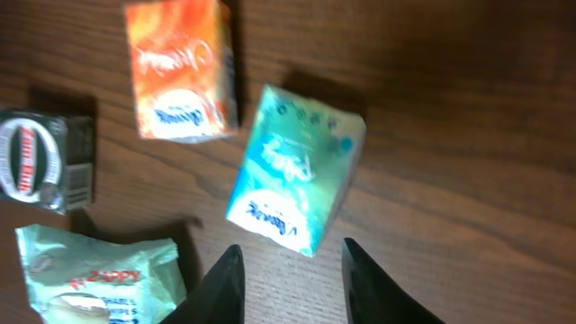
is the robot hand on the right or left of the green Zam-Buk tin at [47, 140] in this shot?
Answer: right
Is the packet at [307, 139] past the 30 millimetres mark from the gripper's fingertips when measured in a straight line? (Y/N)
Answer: Y
